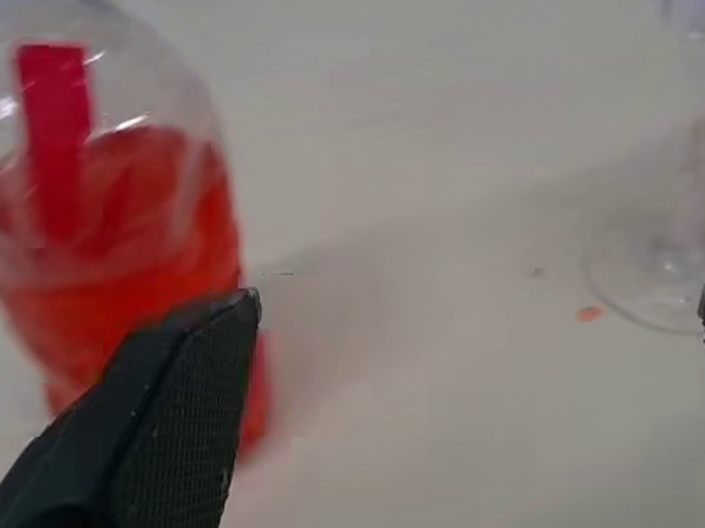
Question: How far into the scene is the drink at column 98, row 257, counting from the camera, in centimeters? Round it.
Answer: 14 cm.

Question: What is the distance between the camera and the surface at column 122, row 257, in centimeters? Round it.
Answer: 14 cm.

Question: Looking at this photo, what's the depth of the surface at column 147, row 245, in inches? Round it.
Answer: 6 in.

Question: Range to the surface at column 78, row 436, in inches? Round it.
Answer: 3 in.

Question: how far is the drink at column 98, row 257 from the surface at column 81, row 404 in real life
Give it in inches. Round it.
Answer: 3 in.

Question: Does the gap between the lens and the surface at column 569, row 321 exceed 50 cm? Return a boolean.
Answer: False

